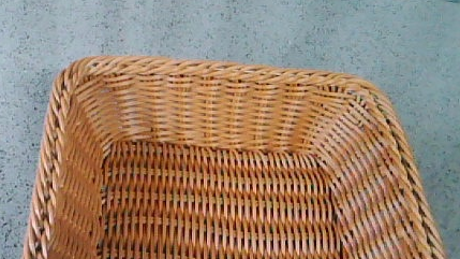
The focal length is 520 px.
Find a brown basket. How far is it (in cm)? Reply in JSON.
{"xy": [202, 188], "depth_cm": 39.0}
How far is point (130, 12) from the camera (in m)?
0.52
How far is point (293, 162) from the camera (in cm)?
41.6
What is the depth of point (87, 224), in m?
0.34
